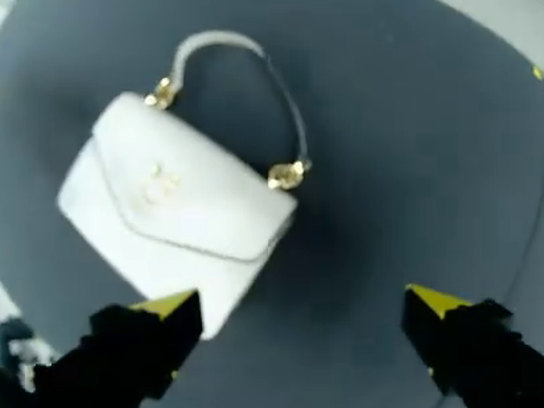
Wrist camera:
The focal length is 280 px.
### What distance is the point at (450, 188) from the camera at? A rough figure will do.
approximately 22 cm

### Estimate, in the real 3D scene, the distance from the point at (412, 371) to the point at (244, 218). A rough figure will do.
approximately 24 cm

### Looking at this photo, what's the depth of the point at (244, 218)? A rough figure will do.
approximately 20 cm

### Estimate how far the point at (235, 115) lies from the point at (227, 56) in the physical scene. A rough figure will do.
approximately 7 cm

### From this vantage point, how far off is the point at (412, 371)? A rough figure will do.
approximately 23 cm

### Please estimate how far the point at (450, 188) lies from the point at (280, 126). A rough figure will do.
approximately 17 cm

